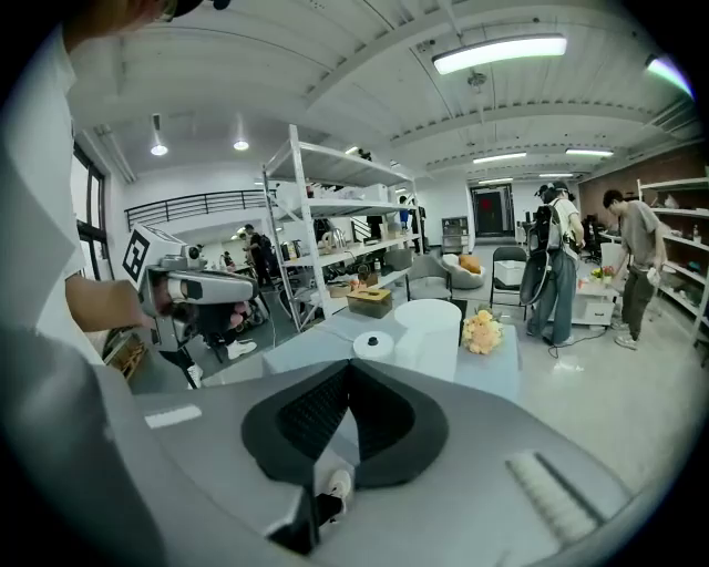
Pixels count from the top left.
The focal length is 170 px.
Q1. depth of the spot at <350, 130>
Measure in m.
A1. It's about 2.00m away.

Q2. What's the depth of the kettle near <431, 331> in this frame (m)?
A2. The kettle near <431, 331> sits about 0.26m away.

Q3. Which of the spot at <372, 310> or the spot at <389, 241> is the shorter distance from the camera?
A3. That's the spot at <372, 310>.

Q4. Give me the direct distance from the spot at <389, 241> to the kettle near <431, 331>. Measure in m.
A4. 1.63m

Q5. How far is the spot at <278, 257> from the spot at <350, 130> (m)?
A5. Approximately 2.16m.

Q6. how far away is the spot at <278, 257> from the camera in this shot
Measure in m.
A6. That's 1.51m.

